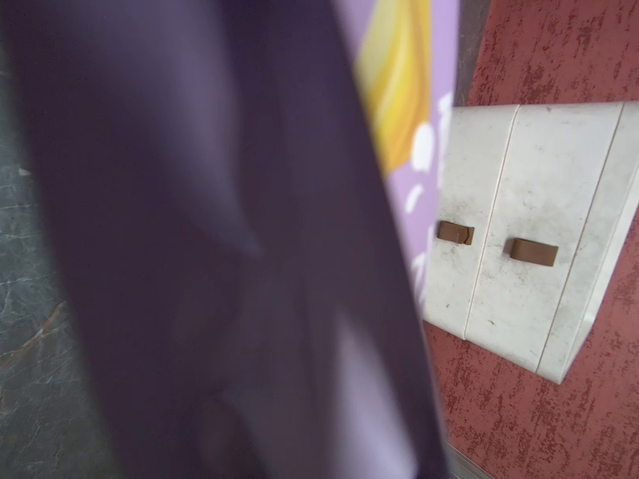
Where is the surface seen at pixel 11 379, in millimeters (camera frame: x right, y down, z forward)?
(-180, 76, 168)

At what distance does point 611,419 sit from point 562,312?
38.5 cm

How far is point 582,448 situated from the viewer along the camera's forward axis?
0.47 m

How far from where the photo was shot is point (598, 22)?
1.452 feet

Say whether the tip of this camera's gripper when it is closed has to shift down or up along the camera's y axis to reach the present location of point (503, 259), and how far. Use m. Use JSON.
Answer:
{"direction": "up", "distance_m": 0.028}

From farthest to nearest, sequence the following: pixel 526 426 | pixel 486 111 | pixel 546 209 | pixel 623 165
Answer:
pixel 526 426 → pixel 486 111 → pixel 546 209 → pixel 623 165

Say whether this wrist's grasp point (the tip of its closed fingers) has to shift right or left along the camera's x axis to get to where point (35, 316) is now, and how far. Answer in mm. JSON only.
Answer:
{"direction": "left", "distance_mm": 172}

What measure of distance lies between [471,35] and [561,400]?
0.67 metres

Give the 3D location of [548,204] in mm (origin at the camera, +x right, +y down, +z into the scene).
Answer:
(228, -33, 255)

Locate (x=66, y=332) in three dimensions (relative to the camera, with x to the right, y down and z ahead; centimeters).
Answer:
(-16.1, 5.5, 18.0)

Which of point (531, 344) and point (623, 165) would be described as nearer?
point (623, 165)

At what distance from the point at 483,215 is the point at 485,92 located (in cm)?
42.1

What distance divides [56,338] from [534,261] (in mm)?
396

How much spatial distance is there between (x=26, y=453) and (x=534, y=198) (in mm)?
444

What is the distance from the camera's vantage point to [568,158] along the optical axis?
9.42 inches

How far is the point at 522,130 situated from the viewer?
26.1 cm

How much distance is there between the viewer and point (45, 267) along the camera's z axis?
0.17m

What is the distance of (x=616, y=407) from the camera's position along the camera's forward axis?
44.0cm

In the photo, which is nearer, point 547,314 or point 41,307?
point 41,307

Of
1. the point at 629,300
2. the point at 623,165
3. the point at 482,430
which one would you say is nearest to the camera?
the point at 623,165

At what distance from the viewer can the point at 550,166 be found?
0.25 m

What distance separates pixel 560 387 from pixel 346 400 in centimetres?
62.2

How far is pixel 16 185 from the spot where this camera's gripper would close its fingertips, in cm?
18.9

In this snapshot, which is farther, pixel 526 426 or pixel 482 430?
pixel 482 430

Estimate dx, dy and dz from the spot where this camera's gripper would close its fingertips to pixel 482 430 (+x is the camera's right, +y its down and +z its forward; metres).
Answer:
(0.358, 0.346, 0.492)

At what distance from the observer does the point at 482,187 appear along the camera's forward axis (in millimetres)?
293

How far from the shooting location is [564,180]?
0.24 m
